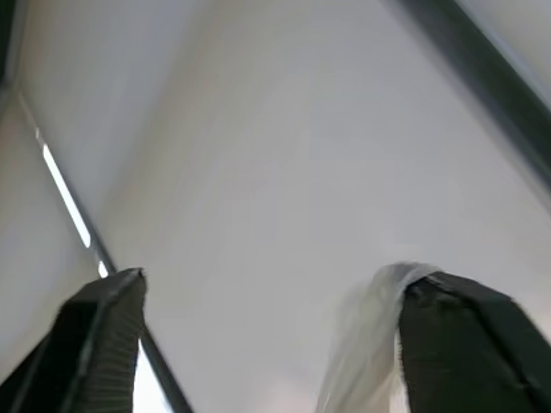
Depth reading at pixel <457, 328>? 8.2 cm.
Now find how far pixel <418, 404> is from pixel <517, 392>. 2.7 cm.
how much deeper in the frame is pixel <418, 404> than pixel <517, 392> 2.4 cm.
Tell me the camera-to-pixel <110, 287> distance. 8.5 cm.
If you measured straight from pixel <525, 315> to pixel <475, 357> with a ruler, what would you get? 1.0 cm.
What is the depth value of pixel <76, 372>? 6.5 cm.
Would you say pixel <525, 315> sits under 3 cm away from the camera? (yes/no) No.
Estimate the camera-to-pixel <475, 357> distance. 7.6 cm.
